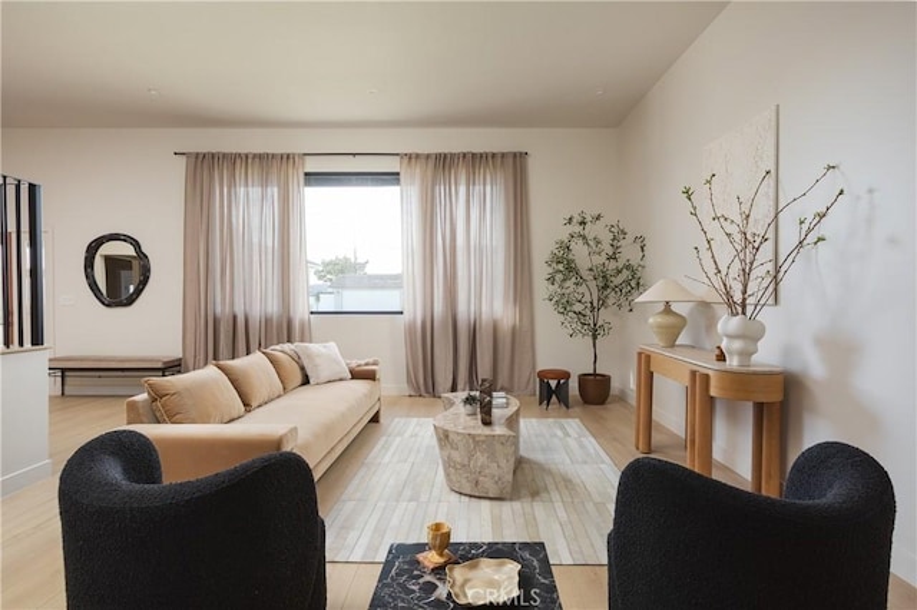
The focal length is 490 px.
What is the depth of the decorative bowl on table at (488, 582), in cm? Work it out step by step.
Opposite edges: (446, 583), (519, 580)
True size ≈ 21.4 cm
Apparent size = √((519 - 446)² + (583 - 580)²) = 73 px
Distance = focal length · true size / apparent size = 490 · 21.4 / 73 = 143.6 cm
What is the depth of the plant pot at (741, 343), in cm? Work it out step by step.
Opposite edges: (740, 315), (740, 366)
True size ≈ 28.6 cm
Apparent size = 366 - 315 = 51 px
Distance = focal length · true size / apparent size = 490 · 28.6 / 51 = 274.8 cm
